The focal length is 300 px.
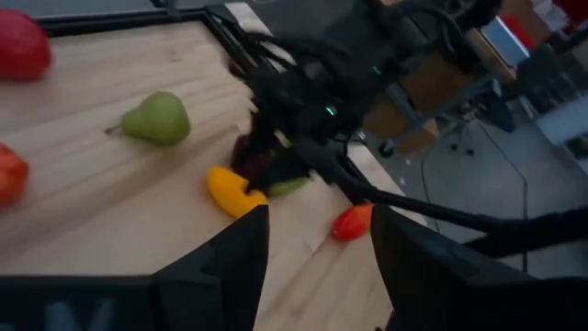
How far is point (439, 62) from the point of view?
6.549 feet

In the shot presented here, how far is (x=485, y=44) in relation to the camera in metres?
1.983

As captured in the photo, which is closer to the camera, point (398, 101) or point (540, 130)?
point (398, 101)

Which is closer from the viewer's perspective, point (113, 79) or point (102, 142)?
point (102, 142)

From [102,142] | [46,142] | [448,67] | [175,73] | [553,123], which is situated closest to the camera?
[46,142]

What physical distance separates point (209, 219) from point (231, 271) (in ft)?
1.367

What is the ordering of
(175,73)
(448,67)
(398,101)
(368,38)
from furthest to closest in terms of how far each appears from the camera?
1. (398,101)
2. (448,67)
3. (175,73)
4. (368,38)

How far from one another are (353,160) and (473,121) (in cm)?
396.9

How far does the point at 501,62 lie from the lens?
1.999 m

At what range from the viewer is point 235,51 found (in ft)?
2.154

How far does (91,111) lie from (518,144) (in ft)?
17.604

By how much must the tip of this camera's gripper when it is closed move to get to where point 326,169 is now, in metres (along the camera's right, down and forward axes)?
(0.021, -0.018, 0.190)

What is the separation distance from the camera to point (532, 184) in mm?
3877

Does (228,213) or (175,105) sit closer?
(175,105)

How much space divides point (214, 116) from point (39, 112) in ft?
0.821

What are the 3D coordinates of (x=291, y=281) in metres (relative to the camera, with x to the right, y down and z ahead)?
(-0.007, 0.186, 0.486)

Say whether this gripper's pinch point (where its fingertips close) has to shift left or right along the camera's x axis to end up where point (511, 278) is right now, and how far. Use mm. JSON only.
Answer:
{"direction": "right", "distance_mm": 32}

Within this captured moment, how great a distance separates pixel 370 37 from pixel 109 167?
0.374 meters

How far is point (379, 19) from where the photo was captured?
27.7cm

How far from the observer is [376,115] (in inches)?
92.30

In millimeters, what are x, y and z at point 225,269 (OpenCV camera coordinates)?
(-15, 21, 61)

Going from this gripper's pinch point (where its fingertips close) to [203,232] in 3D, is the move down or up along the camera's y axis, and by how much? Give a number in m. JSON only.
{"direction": "down", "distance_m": 0.076}

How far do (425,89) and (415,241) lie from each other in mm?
2324

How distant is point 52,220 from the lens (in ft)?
1.134

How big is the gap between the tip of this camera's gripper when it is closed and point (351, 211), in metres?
0.488

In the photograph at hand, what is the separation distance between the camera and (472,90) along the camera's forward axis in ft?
6.580

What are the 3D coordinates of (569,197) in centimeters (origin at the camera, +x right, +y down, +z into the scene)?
(418.8, 44.6, 451.2)
